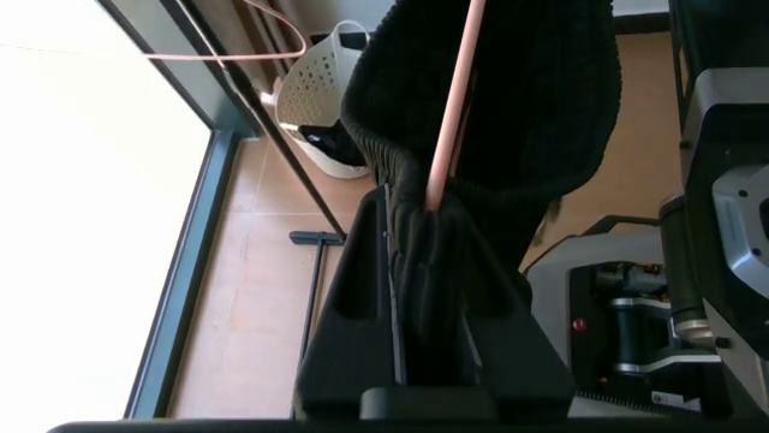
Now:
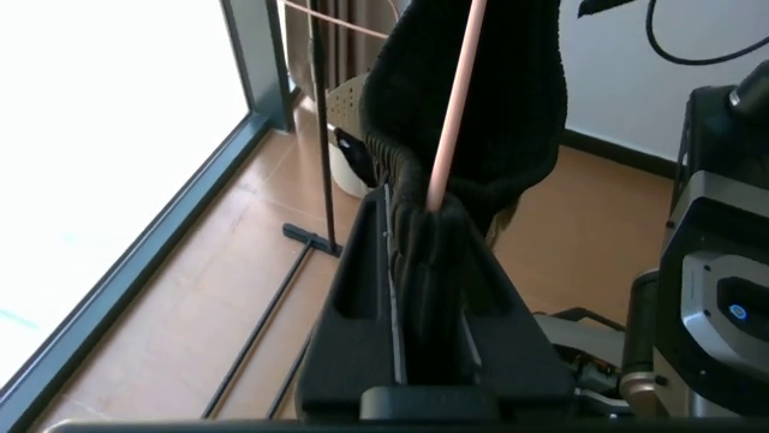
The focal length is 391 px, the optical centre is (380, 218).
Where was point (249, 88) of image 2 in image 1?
[201, 110]
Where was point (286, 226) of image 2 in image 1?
[293, 235]
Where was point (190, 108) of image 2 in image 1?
[152, 157]
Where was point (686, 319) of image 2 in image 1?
[734, 265]
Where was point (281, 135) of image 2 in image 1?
[253, 142]
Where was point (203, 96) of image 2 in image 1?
[160, 139]
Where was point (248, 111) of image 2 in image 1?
[210, 131]
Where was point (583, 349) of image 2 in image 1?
[622, 259]
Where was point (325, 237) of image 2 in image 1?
[332, 231]
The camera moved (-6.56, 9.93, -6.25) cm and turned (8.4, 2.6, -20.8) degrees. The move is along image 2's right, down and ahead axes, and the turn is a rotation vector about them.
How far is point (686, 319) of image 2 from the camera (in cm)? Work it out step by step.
Match in image 1: (734, 265)
Lens distortion: small
With the camera's turn undone = (734, 265) rotated by (-8.4, -2.6, 20.8) degrees = (671, 444)
Parallax in y = 444 - 319 = 125 px
Pixels from centre = 444 - 218 = 226 px
Depth = (focal length * move down - pixels from centre * move ahead) / parallax = (391 * 9.93 - 226 * (-6.25)) / 125 = (3882.63 - (-1412.5)) / 125 = 5295.13 / 125 = 42.4 cm
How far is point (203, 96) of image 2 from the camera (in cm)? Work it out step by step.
Match in image 1: (160, 139)
Lens distortion: small
With the camera's turn undone = (160, 139) rotated by (-8.4, -2.6, 20.8) degrees = (176, 120)
Parallax in x = 176 - 203 = -27 px
Pixels from centre = 176 - 380 = -204 px
Depth = (focal length * move right - pixels from centre * move ahead) / parallax = (391 * (-6.56) - (-204) * (-6.25)) / (-27) = (-2564.96 - 1275) / (-27) = -3839.96 / (-27) = 142.2 cm
